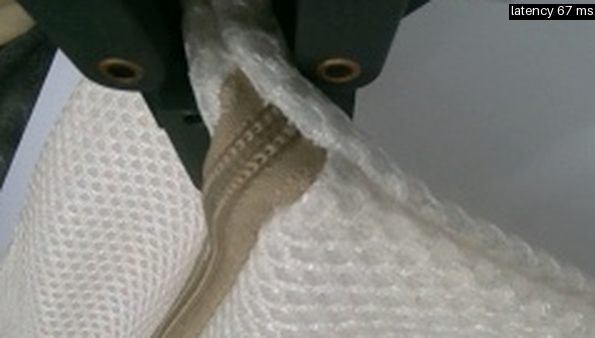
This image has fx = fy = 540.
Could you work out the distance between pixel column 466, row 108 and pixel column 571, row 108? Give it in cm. About 2.1 cm.
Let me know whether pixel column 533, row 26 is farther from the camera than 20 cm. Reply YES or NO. NO.
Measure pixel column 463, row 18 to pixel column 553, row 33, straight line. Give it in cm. About 1.7 cm.
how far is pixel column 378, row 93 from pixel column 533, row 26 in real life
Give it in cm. About 3.5 cm.
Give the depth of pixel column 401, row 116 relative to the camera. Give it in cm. About 12.4 cm.
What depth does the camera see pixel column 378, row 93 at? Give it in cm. About 12.3 cm.
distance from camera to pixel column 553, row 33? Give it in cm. About 10.4 cm.
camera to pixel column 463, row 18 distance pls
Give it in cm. About 11.0 cm.
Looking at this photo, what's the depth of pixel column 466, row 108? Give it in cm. About 11.8 cm.
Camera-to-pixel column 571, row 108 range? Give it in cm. About 10.9 cm.
